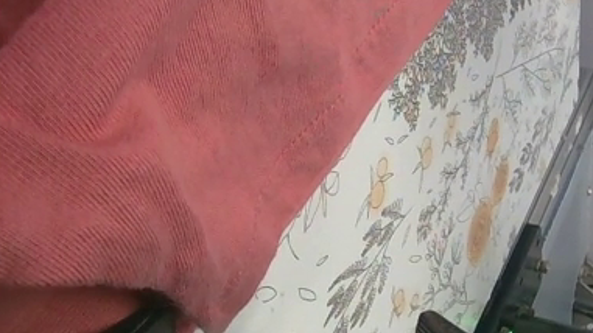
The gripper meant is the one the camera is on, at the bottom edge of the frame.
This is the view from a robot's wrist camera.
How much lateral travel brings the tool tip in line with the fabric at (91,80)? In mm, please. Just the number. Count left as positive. 27
